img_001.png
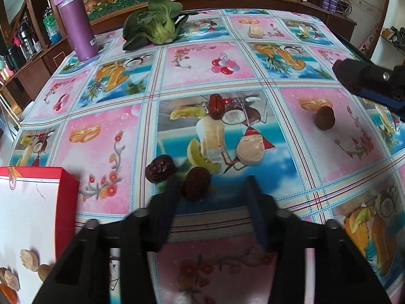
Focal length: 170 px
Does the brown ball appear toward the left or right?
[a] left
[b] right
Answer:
b
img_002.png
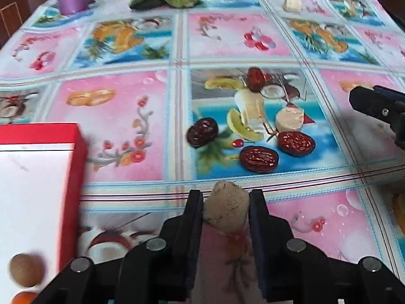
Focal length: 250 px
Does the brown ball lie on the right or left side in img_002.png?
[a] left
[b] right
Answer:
a
